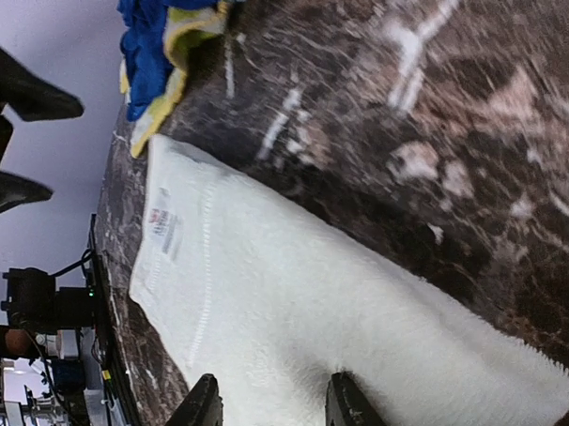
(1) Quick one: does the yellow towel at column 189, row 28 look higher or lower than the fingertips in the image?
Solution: higher
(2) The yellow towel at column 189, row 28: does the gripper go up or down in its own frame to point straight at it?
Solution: up
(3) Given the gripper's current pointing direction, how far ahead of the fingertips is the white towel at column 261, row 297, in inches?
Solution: about 1.5in
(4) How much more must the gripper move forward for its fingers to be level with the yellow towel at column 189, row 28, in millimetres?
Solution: about 146mm
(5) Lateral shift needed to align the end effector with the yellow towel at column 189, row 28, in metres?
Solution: 0.054m left
